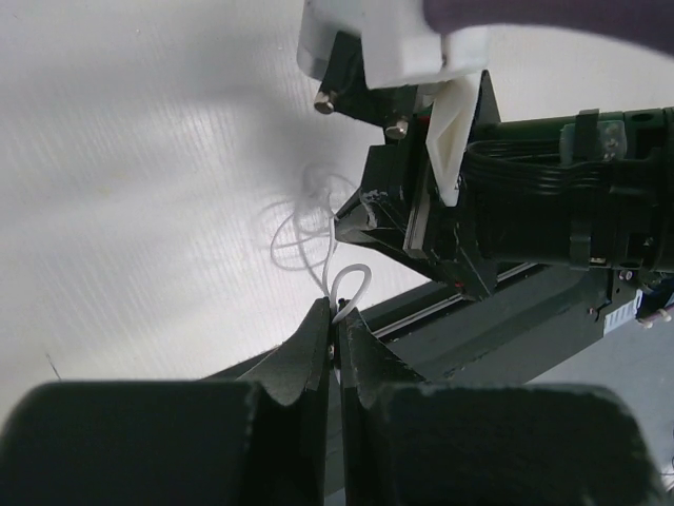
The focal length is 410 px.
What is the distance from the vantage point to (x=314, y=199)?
0.914 ft

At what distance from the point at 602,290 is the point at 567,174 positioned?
0.391 meters

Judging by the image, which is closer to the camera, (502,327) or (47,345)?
(47,345)

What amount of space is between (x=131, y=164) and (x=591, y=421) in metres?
0.244

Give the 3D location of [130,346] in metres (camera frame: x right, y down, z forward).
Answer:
(-0.131, 0.054, 0.256)

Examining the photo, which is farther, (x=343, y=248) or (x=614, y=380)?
(x=614, y=380)

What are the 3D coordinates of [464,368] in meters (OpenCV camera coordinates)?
(0.119, 0.104, 0.393)

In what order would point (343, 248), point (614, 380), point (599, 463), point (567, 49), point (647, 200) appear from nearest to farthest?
point (599, 463), point (647, 200), point (343, 248), point (567, 49), point (614, 380)

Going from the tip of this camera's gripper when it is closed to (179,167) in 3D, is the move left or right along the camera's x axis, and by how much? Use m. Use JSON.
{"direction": "left", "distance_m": 0.090}

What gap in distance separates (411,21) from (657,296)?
0.589 metres

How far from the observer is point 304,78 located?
250 millimetres

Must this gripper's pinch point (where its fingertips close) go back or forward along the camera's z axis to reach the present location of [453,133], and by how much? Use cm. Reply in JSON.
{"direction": "back", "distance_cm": 3.6}

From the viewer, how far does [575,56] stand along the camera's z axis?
338mm

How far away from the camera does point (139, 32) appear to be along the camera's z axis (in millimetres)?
208

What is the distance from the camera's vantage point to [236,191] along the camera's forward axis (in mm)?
254

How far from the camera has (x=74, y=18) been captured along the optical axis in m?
0.196

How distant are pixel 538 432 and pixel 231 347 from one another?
0.275 meters

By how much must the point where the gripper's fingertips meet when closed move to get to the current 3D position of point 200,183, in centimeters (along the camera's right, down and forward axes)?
(-8.1, -6.2, 9.5)

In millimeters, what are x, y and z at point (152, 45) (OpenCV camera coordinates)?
(-97, -111, 212)

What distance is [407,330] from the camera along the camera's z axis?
0.352 meters

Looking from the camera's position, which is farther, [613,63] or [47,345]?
[613,63]

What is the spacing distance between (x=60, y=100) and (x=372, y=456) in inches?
9.34

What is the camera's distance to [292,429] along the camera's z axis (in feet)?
0.149

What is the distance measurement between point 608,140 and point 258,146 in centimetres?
18.4

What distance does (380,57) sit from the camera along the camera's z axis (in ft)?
0.270

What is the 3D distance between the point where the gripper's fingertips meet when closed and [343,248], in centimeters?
15.2

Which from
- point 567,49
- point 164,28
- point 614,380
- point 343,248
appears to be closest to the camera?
point 164,28
